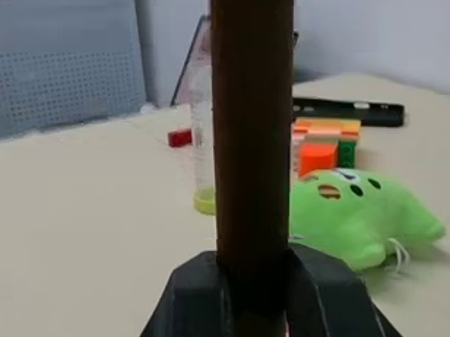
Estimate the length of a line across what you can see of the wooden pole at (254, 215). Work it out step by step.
Actual span ≈ 1.1 cm
Endpoints: (216, 215), (287, 215)
Span in pixels = 287 - 216 = 71 px
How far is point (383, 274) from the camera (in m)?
0.34
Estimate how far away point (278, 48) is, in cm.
8.1
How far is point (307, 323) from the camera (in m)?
0.08
